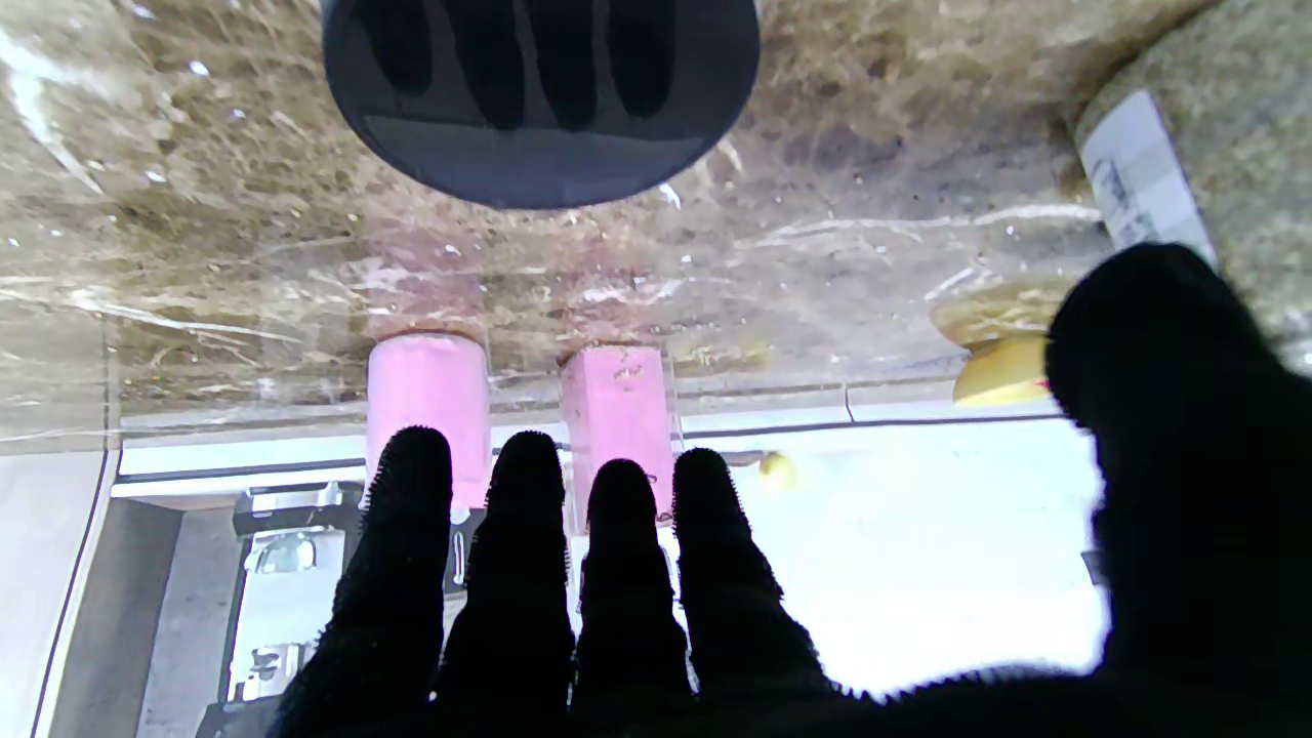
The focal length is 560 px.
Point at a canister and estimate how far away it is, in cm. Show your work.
Pixel: (615, 404)
Edge pixels: (569, 442), (671, 432)
Size in the image = √((671 - 569)² + (442 - 432)²) = 102 px
Real size ≈ 6.0 cm
Distance from the camera = focal length × real size / size in the image = 560 × 6.0 / 102 = 32.9 cm
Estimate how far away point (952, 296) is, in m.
0.306
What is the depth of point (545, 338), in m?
0.300
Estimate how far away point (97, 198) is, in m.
0.151
